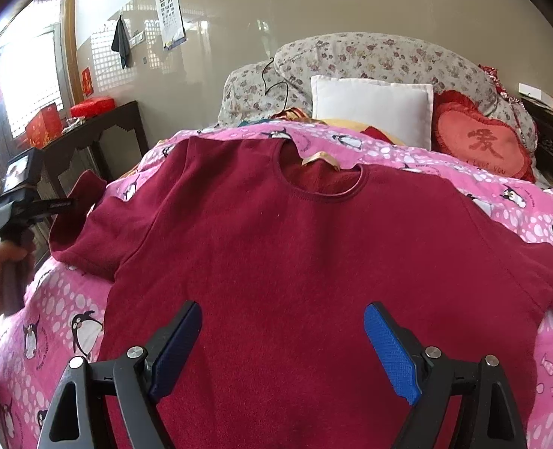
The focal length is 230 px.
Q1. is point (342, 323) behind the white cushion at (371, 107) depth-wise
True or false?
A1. False.

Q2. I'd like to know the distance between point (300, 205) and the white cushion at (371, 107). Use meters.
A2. 0.561 m.

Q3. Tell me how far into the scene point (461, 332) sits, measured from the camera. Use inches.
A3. 4.1 in.

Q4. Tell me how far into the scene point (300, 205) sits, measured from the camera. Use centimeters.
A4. 19.9 cm.

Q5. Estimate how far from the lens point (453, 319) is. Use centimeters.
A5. 11.3 cm.

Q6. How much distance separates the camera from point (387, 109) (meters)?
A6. 0.557 m.

